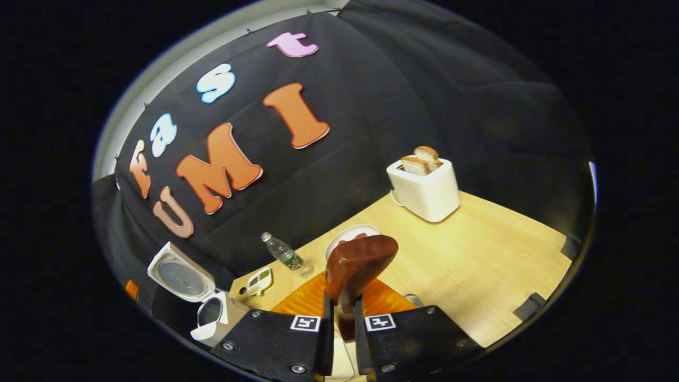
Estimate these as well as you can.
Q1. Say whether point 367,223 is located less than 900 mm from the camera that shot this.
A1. Yes.

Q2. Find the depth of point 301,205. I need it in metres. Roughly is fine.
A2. Roughly 0.68 m from the viewpoint.

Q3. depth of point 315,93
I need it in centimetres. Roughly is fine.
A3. Estimated at 54 cm.

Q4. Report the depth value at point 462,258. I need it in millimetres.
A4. It's about 280 mm away.

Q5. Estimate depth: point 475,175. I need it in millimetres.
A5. Maybe 584 mm.

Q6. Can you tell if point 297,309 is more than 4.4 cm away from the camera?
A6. Yes.

